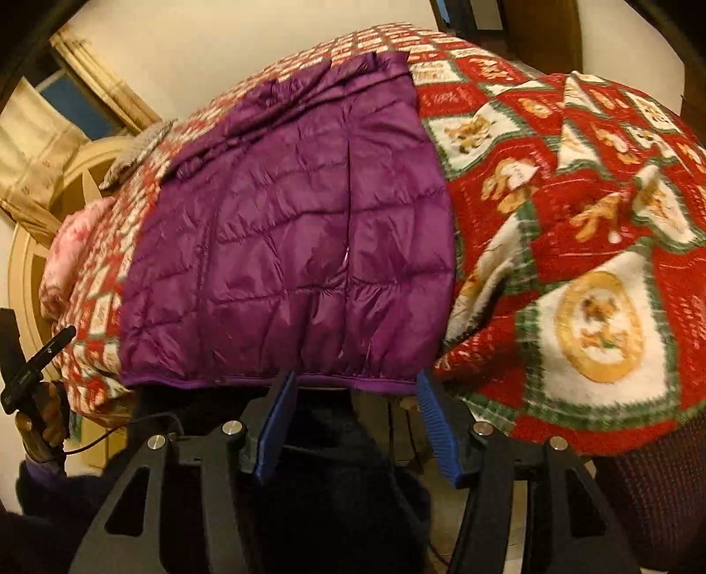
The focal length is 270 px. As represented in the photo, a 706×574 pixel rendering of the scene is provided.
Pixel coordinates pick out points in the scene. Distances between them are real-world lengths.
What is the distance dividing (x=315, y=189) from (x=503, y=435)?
0.224 meters

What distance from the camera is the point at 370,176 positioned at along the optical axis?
214 mm

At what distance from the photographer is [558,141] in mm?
138

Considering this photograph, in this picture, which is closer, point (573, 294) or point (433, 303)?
point (573, 294)

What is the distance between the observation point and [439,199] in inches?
7.48

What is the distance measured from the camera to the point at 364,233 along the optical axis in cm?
19.9

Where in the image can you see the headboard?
(91, 190)

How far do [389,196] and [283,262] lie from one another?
0.323 ft

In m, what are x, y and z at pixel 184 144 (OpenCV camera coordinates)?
(-0.589, -0.552, 0.677)

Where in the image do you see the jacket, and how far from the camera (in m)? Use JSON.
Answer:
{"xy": [291, 230], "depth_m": 0.212}

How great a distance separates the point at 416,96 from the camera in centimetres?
25.0

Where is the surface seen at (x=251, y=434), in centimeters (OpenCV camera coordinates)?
(-3.1, 3.9, 7.1)

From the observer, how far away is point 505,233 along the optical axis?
141 mm

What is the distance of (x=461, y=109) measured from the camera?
22.0 centimetres

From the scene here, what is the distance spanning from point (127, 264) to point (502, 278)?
57.1cm

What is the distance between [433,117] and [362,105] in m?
0.084

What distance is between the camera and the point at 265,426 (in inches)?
2.98

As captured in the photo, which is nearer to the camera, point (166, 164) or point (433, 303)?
point (433, 303)

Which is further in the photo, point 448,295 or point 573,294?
point 448,295
